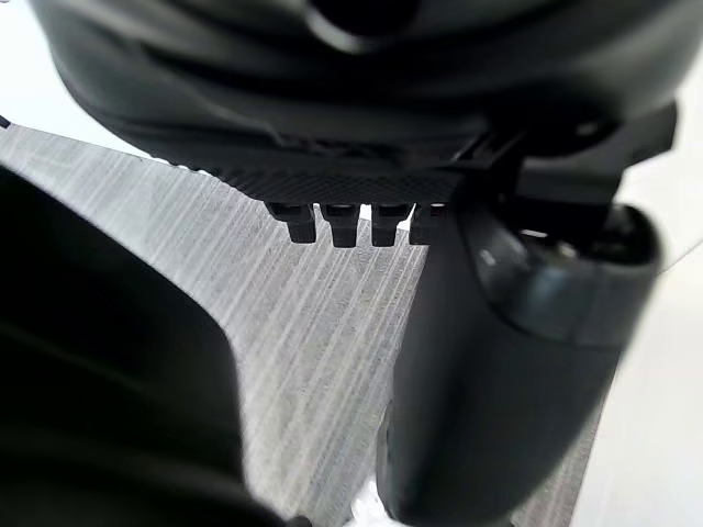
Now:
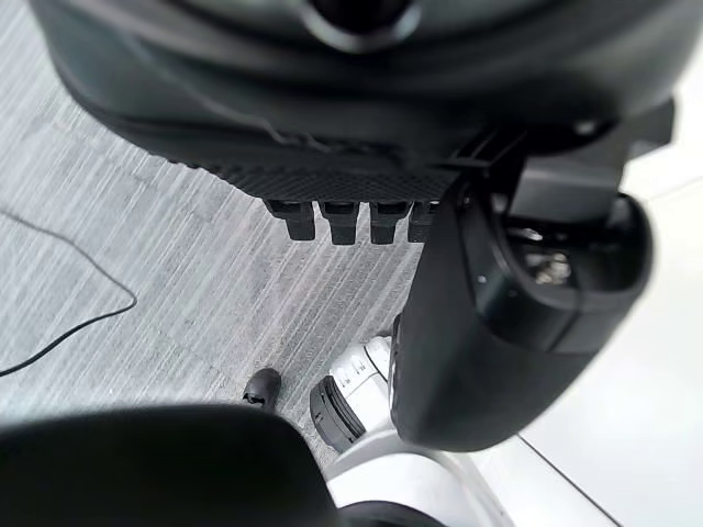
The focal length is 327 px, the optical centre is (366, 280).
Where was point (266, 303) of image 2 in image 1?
[293, 438]
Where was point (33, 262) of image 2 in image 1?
hidden
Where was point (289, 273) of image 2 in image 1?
[314, 402]
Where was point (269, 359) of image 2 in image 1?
[300, 504]
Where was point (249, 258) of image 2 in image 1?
[276, 392]
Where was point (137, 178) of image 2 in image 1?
hidden
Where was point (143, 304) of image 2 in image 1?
hidden
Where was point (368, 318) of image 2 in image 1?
hidden
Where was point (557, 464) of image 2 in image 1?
out of view
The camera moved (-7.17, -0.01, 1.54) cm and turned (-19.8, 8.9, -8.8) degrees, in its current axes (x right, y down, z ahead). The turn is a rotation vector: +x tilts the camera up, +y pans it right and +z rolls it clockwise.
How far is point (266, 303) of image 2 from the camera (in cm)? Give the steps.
In image 1: (293, 438)
Lens distortion: small
Corrected for the turn = (293, 438) rotated by (19.8, -8.9, 8.8) degrees = (232, 303)
Shift in x = 232 − 266 = -34 px
Pixels from centre = 232 − 366 = -134 px
Depth = (focal length × move right − pixels from centre × move ahead) ÷ shift = (327 × (-7.17) − (-134) × 1.54) ÷ (-34) = (-2344.59 − (-206.36)) ÷ (-34) = -2138.23 ÷ (-34) = 62.9 cm
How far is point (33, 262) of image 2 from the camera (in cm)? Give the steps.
In image 1: hidden, so can't triangulate
Estimated depth ≈ 67.2 cm
